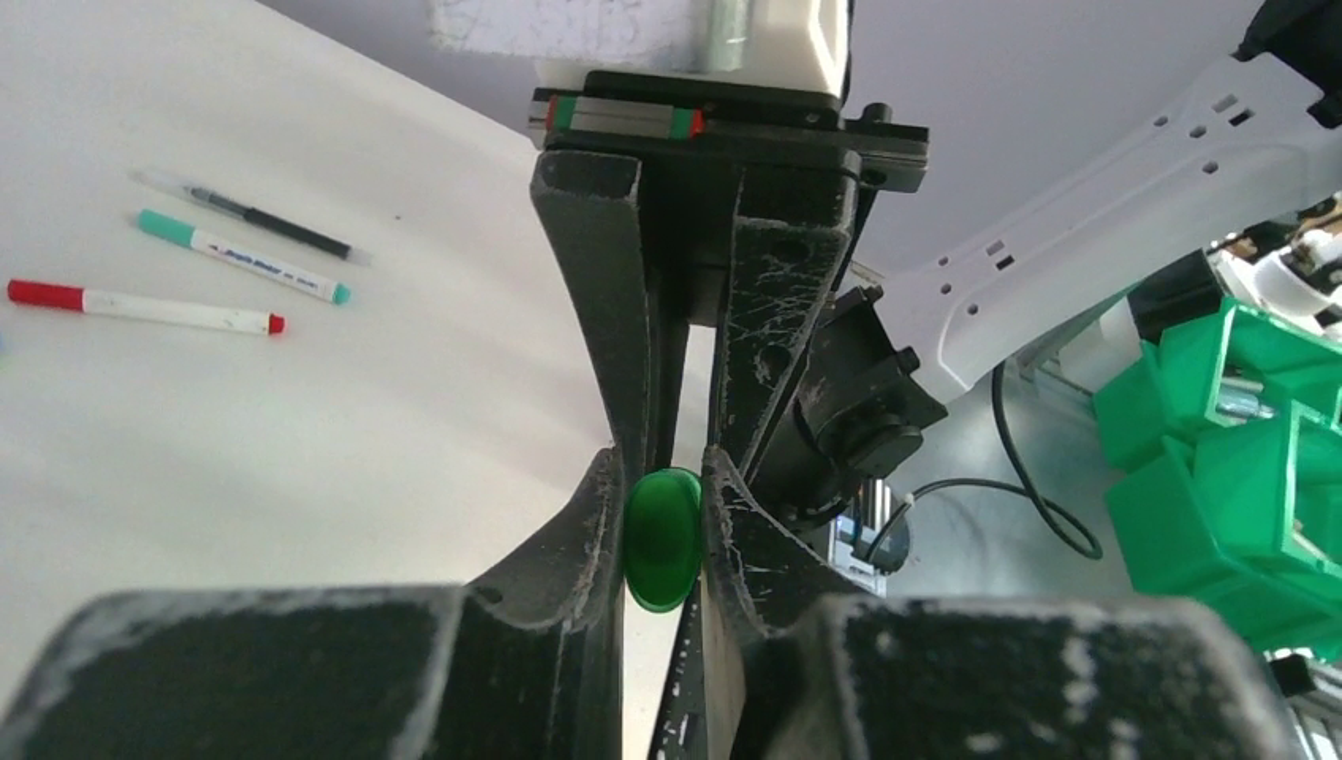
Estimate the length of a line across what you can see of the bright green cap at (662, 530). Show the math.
Physical size ~ 2.5 cm
Edge pixels: (662, 471), (662, 611)
Size in pixels = 611 - 471 = 140 px
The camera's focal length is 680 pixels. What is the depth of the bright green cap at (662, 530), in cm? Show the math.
Depth = focal length * physical size / size in pixels = 680 * 2.5 / 140 = 12.1 cm
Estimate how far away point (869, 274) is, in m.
0.654
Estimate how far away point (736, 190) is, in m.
0.129
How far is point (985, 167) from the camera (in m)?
0.602
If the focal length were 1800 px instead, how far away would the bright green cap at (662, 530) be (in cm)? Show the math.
Depth = focal length * physical size / size in pixels = 1800 * 2.5 / 140 = 32.1 cm
